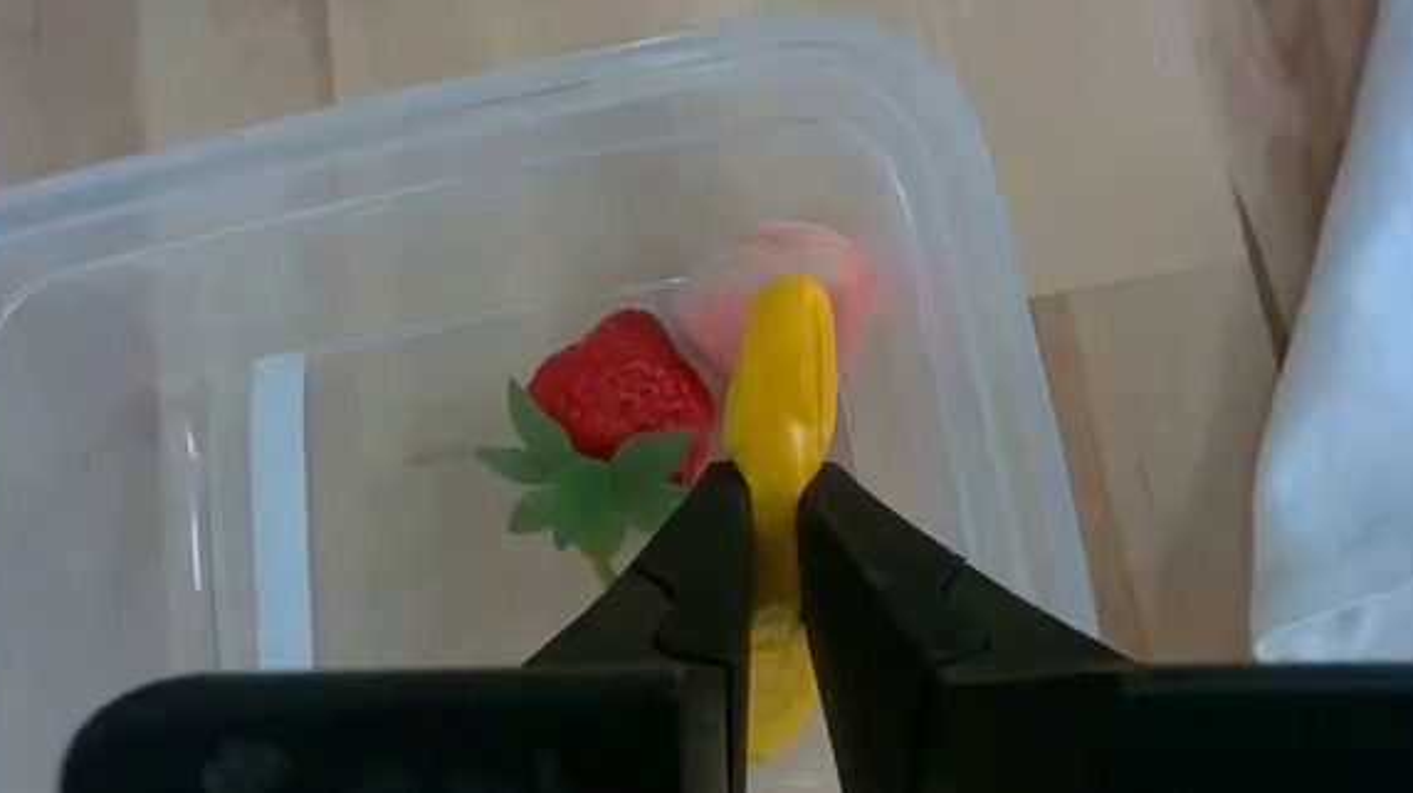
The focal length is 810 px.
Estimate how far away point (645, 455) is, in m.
0.125
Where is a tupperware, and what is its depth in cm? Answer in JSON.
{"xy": [151, 290], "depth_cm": 15.3}
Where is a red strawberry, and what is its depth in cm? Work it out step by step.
Position in the image: (621, 394)
Edges: (577, 448), (690, 367)
Apparent size = √((690 − 577)² + (448 − 367)²) = 139 px
True size ≈ 2.2 cm
Distance from the camera = focal length × true size ÷ apparent size = 810 × 2.2 ÷ 139 = 12.8 cm
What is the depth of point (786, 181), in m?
0.152
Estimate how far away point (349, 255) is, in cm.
16.4
